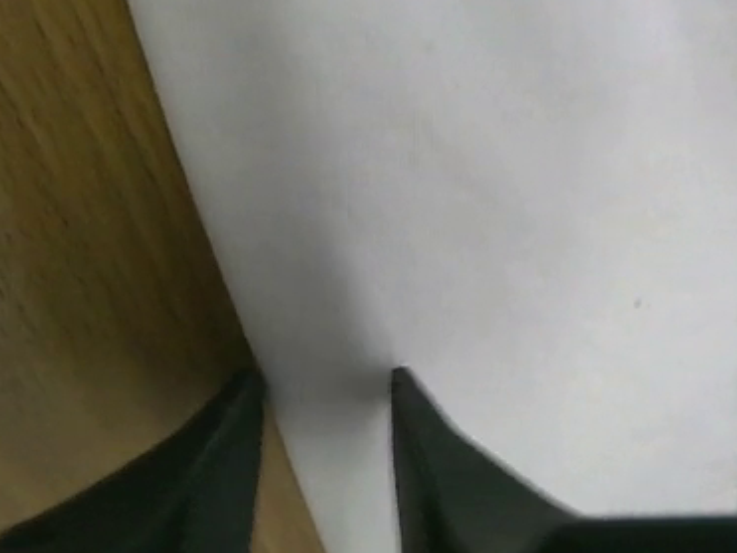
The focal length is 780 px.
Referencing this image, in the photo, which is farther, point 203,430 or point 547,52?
point 547,52

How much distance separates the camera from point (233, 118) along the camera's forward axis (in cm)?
12.3

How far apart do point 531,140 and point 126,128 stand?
7.3cm

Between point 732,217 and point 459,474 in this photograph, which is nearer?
point 459,474

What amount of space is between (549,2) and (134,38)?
0.227ft

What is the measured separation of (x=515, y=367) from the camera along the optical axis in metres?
0.18

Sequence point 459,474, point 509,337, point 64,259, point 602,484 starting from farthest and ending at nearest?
point 602,484 > point 509,337 > point 64,259 > point 459,474

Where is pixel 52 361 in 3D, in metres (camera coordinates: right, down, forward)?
(-0.055, 0.015, 0.134)

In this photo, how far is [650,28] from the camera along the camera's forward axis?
0.14 metres

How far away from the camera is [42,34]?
4.29 inches

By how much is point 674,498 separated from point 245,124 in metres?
0.17

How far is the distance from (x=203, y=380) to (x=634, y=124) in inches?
3.83

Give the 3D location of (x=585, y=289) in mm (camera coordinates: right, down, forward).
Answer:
(47, 3, 171)

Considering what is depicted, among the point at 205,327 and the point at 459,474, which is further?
the point at 205,327

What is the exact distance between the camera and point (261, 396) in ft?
0.48

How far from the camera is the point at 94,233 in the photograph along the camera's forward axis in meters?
0.13

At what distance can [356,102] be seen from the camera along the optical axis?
0.425 ft

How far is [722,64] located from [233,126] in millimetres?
97

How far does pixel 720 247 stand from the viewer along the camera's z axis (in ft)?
0.59

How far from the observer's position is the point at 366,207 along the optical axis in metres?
0.14

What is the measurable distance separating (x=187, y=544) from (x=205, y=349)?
6.7cm

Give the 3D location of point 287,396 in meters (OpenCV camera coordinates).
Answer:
(-0.016, 0.024, 0.156)

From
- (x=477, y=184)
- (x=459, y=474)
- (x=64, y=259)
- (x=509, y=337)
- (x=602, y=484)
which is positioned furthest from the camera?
(x=602, y=484)
